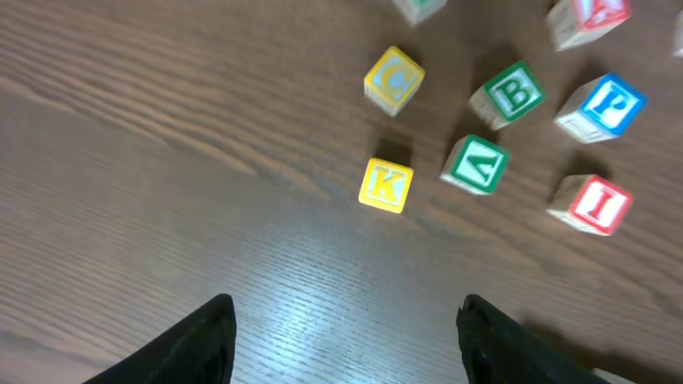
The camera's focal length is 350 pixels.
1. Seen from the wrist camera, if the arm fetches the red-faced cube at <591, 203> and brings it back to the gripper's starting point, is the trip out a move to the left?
No.
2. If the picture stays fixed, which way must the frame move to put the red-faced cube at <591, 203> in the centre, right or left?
Right.
